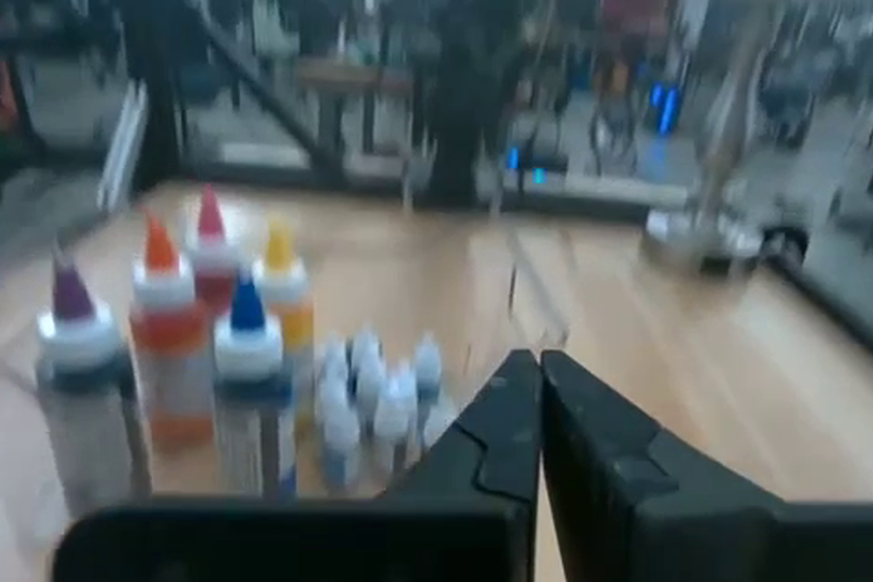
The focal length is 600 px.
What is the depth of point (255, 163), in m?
0.746
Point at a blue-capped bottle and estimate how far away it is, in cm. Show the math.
Position in the image: (251, 385)
Opposite edges: (216, 388), (291, 388)
Size in the image = 291 - 216 = 75 px
True size ≈ 3.0 cm
Depth = focal length · true size / size in the image = 600 · 3.0 / 75 = 24.0 cm
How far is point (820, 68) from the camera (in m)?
3.776
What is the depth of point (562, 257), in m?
0.630
